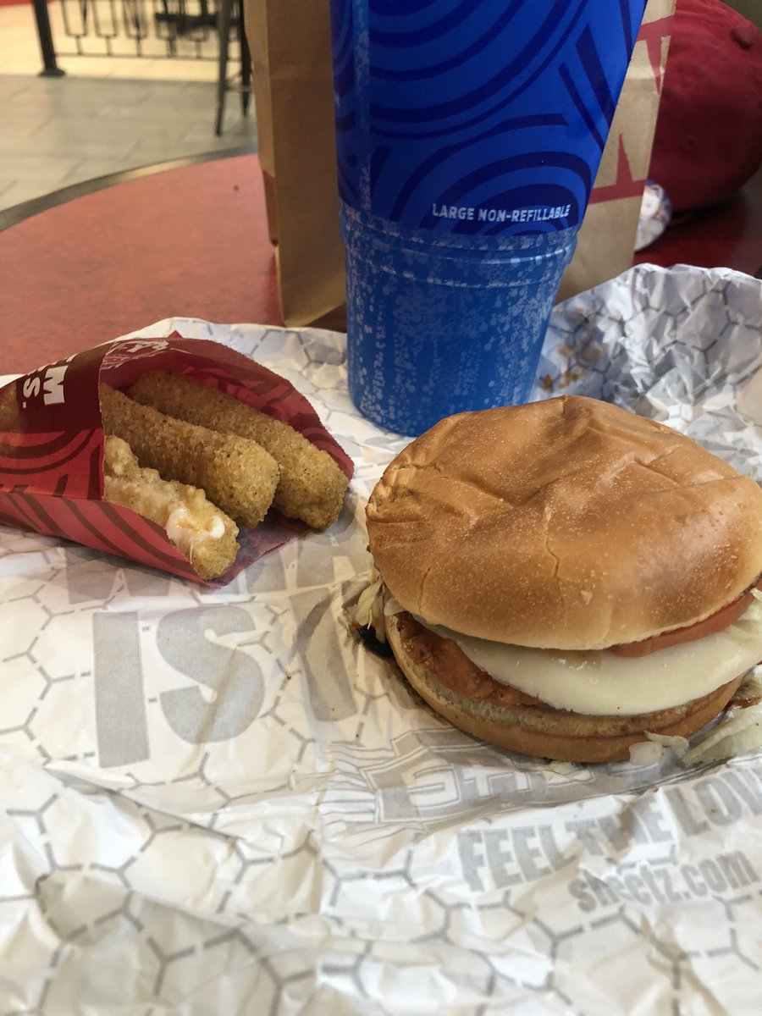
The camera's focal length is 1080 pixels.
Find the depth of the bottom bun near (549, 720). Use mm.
283 millimetres
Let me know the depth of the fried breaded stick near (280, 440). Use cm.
35.7 centimetres
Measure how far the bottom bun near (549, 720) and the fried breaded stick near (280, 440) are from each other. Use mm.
133 millimetres
